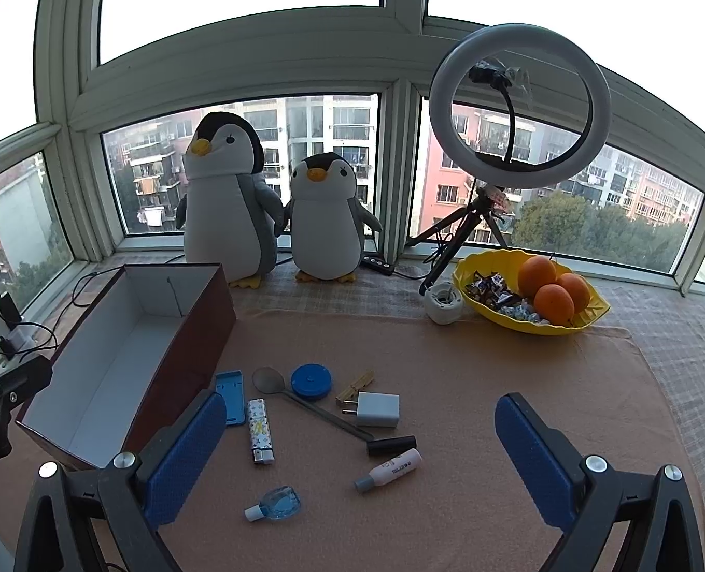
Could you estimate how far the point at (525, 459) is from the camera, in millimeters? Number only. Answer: 76
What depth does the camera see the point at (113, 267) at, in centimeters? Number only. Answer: 60.9
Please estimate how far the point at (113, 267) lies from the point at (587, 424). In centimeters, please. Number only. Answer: 96.3
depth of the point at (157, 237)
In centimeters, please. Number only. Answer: 67.4
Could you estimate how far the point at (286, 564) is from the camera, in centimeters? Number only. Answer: 20.4
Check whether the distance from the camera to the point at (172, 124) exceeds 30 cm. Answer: Yep.
